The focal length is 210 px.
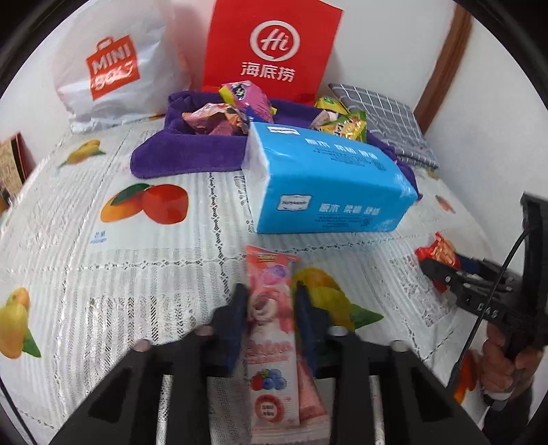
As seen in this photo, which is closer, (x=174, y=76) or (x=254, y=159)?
(x=254, y=159)

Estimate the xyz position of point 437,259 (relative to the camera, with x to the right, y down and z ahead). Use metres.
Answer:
(0.176, 0.023, 0.168)

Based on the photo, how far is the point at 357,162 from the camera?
15.4cm

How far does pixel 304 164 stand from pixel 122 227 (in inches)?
5.71

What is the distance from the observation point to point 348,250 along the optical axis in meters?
0.171

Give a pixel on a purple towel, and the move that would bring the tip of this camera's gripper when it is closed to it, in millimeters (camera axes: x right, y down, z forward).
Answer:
(192, 154), offset (-74, -114, 50)

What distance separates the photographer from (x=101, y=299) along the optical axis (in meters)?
0.099

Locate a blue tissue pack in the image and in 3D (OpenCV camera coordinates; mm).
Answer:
[325,185], at (38, -36, 138)

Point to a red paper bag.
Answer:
(270, 47)

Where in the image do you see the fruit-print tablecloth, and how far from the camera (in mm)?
(102, 274), 109 mm

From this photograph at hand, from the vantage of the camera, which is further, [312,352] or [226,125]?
[226,125]

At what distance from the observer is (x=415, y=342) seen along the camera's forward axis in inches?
4.76

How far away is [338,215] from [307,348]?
116mm

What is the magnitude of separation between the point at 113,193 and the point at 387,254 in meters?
0.267

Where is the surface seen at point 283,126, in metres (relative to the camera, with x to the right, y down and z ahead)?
(0.012, -0.098, 0.167)

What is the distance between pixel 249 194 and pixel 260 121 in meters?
0.093

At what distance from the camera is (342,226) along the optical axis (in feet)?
0.578

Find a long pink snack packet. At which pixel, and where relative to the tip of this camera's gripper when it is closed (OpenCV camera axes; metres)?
[270,328], offset (0.001, 0.011, -0.033)

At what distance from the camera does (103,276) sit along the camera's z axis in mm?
108

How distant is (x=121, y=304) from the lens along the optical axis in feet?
0.335

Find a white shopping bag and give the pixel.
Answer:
(113, 68)

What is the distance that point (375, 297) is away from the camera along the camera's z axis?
14.6cm

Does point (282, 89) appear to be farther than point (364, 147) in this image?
Yes
